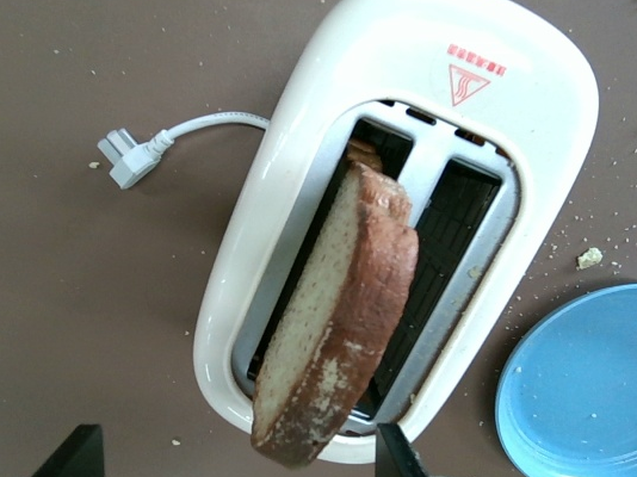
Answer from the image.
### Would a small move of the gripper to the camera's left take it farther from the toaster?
Yes

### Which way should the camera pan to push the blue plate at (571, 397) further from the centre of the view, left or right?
Left

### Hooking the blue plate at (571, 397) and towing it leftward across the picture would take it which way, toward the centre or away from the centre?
Toward the centre

